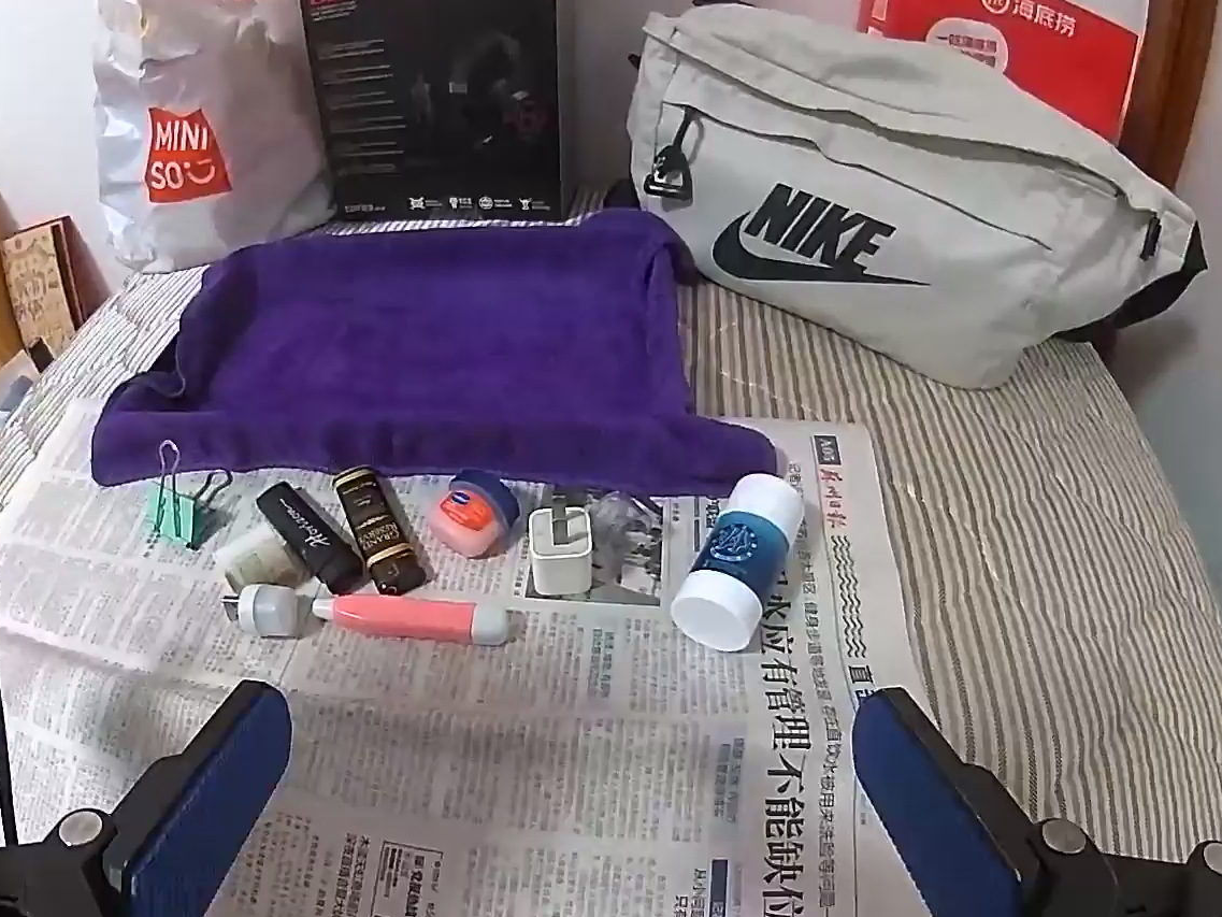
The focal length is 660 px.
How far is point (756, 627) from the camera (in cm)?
25.8
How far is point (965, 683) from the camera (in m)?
0.253
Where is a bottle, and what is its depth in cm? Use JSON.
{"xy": [737, 558], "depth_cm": 26.1}
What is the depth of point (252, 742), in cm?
8.9
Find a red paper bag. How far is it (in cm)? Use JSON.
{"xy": [1002, 31], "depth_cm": 32.6}
